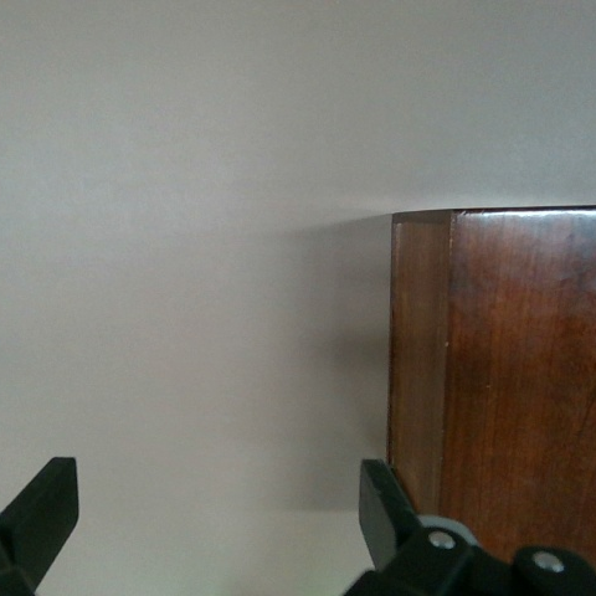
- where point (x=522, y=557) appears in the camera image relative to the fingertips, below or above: below
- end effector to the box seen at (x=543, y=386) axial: 10 inches
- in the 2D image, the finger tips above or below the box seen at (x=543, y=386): below
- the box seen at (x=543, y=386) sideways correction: right by 10 inches
